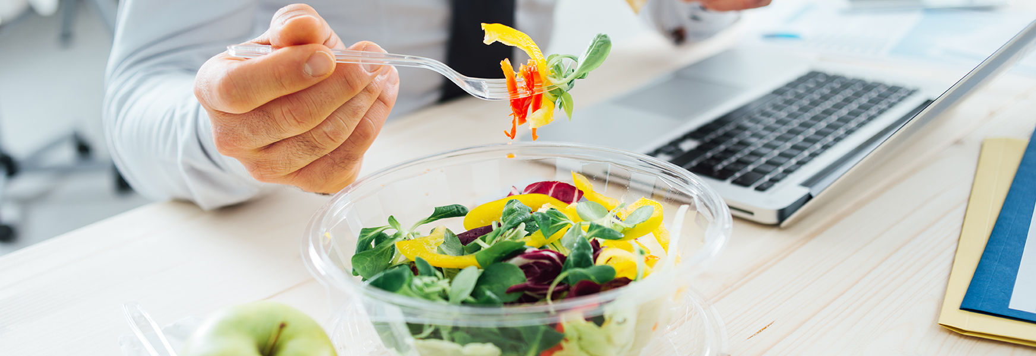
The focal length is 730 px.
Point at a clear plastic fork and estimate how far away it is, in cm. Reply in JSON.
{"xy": [404, 60], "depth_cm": 36.8}
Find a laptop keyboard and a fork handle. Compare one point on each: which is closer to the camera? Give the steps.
Laptop keyboard: pixel (780, 129), depth ≈ 53.8 cm
Fork handle: pixel (341, 57), depth ≈ 37.7 cm
Depths: 37.7 < 53.8
Answer: fork handle
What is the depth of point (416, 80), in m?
0.741
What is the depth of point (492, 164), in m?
0.410
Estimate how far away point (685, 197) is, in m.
0.356
